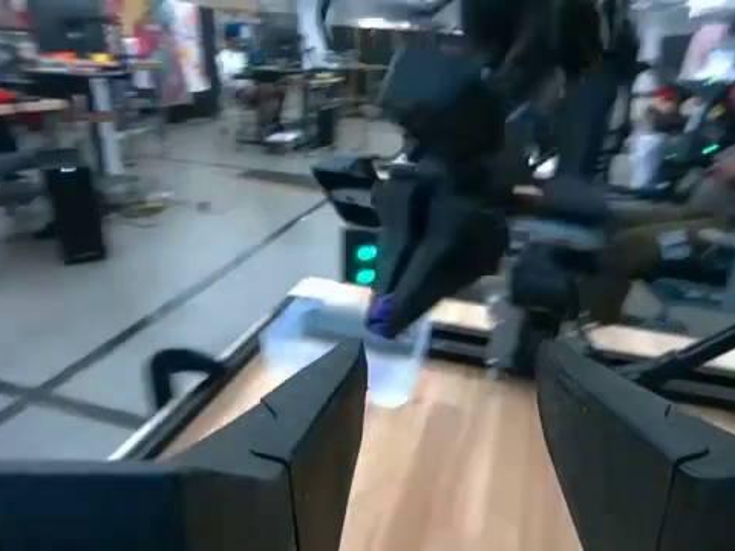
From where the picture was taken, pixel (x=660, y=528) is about 6.0 centimetres away.
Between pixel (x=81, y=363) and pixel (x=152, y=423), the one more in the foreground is pixel (x=152, y=423).
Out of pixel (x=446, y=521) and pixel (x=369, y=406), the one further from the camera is pixel (x=369, y=406).
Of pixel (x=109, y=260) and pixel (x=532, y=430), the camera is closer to pixel (x=532, y=430).
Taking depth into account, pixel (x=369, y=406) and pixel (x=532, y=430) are 18.8 centimetres apart.
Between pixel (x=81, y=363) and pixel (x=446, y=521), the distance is 216.2 centimetres.
